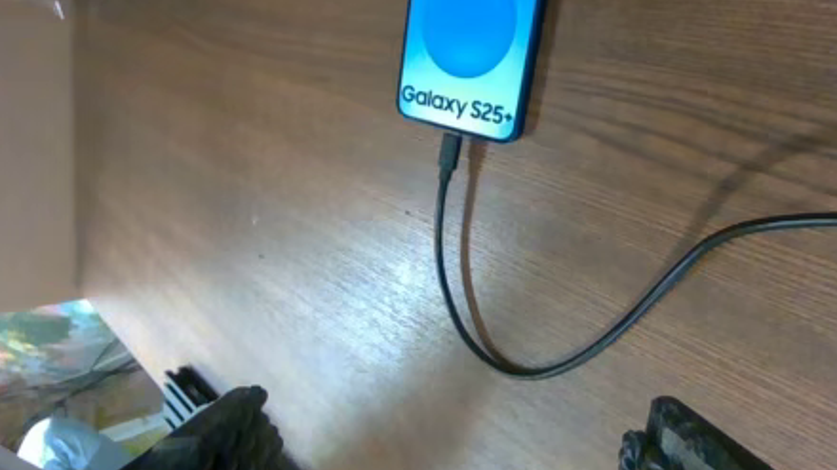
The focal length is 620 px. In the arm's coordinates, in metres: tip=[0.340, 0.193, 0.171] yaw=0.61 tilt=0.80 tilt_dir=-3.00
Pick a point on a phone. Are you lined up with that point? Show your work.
Phone: at (474, 19)
Spot straight below the gripper: (792, 256)
Gap right in the picture ≈ -0.149 m
Gap up in the picture ≈ 0.101 m
Picture right, in the arm's axes = (cos(yaw), sin(yaw)) = (cos(0.61), sin(0.61)) = (0.820, 0.573)
Picture up, in the arm's axes = (-sin(yaw), cos(yaw)) = (-0.573, 0.820)
Move = gap right * picture right + gap up * picture up = -0.149 * (0.820, 0.573) + 0.101 * (-0.573, 0.820) = (-0.180, -0.003) m
Goal = tip + move = (0.340, 0.193) + (-0.180, -0.003) = (0.160, 0.190) m
Length of the move = sqrt((-0.180)^2 + (-0.003)^2) = 0.180 m
Lined up (within 0.02 m)? 0.180 >= 0.02, so no
